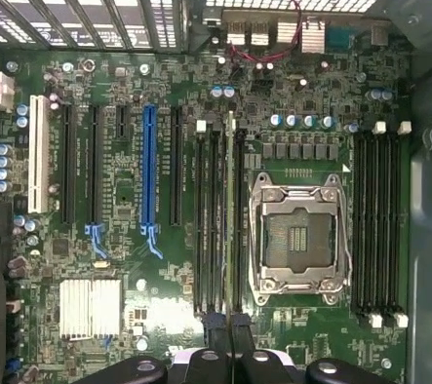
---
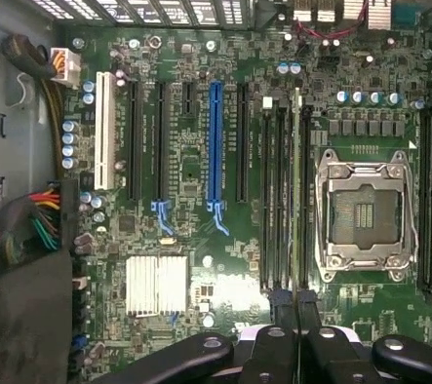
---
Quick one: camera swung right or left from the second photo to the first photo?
Right
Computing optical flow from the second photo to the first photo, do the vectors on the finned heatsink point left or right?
Left
